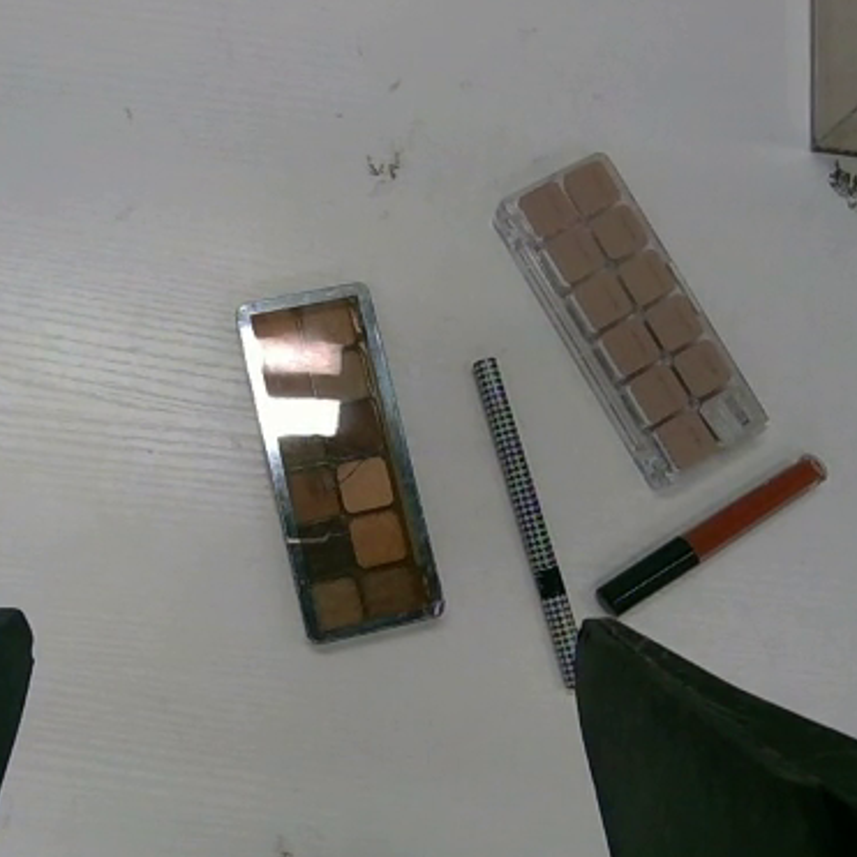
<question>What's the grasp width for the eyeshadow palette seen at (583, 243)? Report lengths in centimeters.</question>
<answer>5.3 centimeters</answer>
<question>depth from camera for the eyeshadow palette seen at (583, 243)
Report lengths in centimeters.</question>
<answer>35.2 centimeters</answer>
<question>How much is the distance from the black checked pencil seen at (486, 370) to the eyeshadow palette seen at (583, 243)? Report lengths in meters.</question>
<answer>0.065 meters</answer>
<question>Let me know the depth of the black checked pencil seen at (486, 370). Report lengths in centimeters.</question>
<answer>34.5 centimeters</answer>
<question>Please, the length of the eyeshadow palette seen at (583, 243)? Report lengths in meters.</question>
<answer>0.127 meters</answer>
